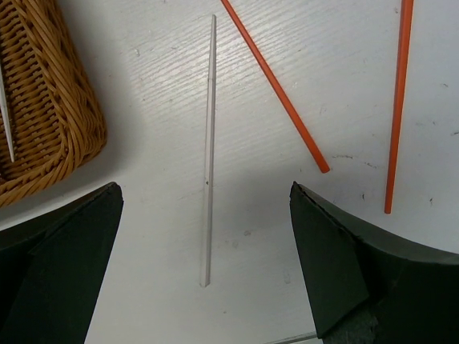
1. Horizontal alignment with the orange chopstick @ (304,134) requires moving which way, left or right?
Right
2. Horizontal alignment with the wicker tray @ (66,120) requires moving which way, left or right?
Left
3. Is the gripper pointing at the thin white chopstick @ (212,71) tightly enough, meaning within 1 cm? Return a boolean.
False
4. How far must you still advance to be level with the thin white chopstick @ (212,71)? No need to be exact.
13 cm
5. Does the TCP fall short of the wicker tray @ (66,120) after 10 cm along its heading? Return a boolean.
False
